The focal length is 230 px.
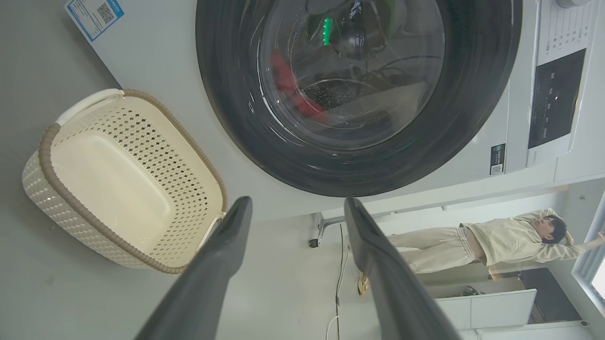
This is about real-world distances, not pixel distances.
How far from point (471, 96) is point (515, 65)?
2.83 inches

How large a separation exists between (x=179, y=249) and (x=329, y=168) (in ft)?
0.960

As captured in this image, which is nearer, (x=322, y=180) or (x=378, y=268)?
(x=378, y=268)

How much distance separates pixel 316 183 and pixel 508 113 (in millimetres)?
322

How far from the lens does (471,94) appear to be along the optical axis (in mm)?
299

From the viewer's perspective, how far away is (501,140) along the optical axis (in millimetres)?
352

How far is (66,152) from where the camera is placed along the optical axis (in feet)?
1.176

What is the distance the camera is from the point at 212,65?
1.161 feet

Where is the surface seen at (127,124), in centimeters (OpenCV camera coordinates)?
(-30.9, -7.4, 40.3)

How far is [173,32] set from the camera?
0.362 metres

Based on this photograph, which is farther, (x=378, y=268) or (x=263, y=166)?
(x=263, y=166)

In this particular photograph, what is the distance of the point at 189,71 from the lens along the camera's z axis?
0.395 meters

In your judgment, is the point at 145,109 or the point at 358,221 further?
the point at 145,109

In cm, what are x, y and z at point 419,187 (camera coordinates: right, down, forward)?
(21.7, 4.0, 42.4)

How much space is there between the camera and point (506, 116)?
1.087ft

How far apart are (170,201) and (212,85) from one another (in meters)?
0.260

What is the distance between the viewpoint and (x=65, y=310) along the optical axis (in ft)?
1.023
